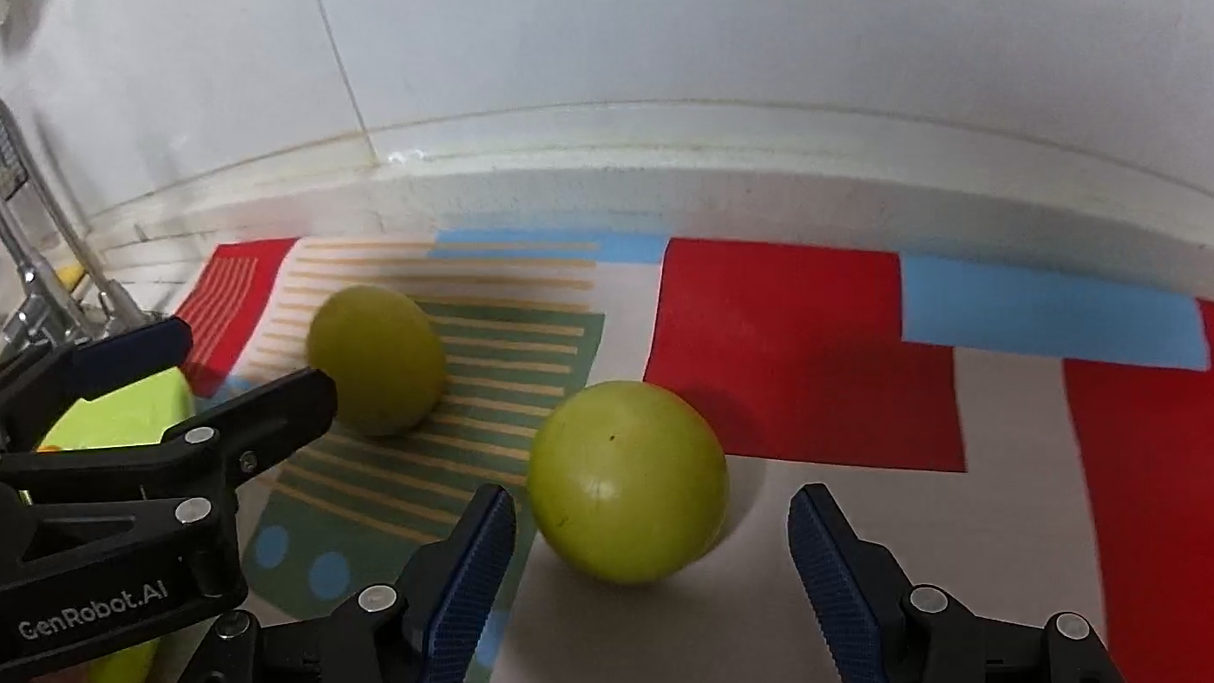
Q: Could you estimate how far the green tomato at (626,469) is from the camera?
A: roughly 4.2 inches
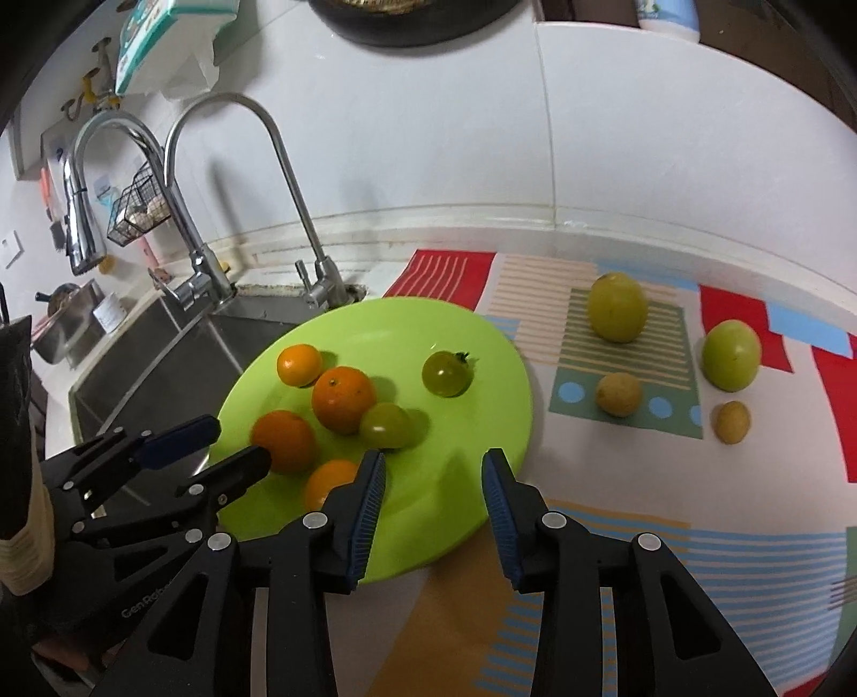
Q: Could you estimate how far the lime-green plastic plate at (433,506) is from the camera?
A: roughly 5.9 inches
